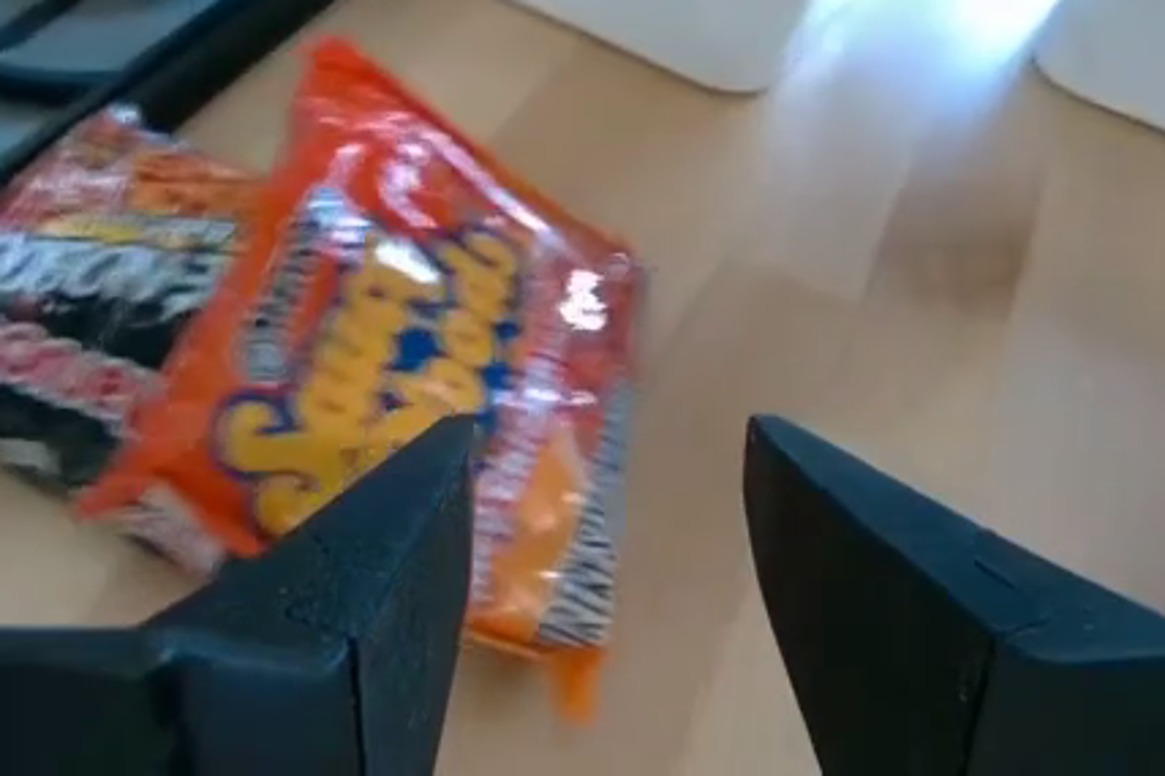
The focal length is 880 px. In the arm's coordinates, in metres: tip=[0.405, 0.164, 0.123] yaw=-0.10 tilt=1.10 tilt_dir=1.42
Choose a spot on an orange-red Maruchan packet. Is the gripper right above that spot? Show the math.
Orange-red Maruchan packet: at (382, 385)
Spot straight below the gripper: (526, 747)
Error right in the picture ~ -0.035 m
Error up in the picture ~ 0.052 m
Picture right, in the arm's axes = (cos(yaw), sin(yaw)) = (cos(-0.10), sin(-0.10)) = (0.995, -0.100)
Picture up, in the arm's axes = (-sin(yaw), cos(yaw)) = (0.100, 0.995)
Move = error right * picture right + error up * picture up = -0.035 * (0.995, -0.100) + 0.052 * (0.100, 0.995) = (-0.030, 0.055) m
Goal = tip + move = (0.405, 0.164) + (-0.030, 0.055) = (0.375, 0.219) m
Distance to move = sqrt((-0.030)**2 + 0.055**2) = 0.063 m
Lined up (within 0.02 m)? 0.063 >= 0.02, so no
